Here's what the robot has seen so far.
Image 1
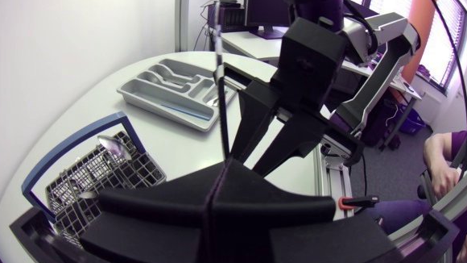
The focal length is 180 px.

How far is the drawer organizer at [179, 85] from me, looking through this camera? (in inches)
25.2
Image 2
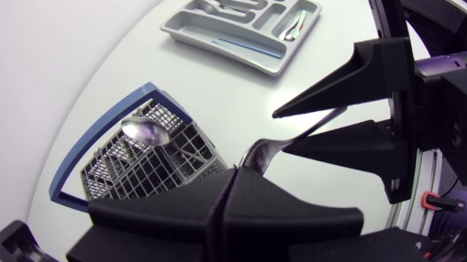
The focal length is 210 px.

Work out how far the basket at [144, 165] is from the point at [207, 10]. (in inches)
19.4
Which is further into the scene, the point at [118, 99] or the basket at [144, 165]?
point at [118, 99]
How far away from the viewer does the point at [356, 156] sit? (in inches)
4.4
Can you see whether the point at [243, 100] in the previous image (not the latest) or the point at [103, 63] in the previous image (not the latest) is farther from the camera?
point at [103, 63] in the previous image (not the latest)
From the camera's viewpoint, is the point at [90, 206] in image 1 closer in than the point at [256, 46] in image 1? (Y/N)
Y
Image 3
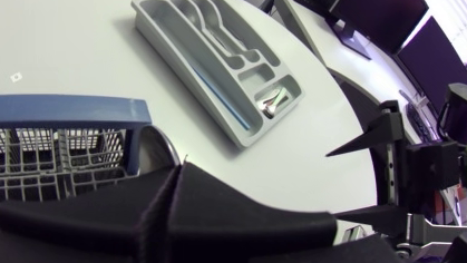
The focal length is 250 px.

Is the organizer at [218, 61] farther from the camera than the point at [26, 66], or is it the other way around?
organizer at [218, 61]
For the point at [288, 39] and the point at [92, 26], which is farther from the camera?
point at [288, 39]
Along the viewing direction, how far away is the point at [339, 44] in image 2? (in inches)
16.8
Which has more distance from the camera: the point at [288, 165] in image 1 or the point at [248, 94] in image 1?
point at [288, 165] in image 1
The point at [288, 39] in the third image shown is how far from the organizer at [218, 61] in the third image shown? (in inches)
17.8
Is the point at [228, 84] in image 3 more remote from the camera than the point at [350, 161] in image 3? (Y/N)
N
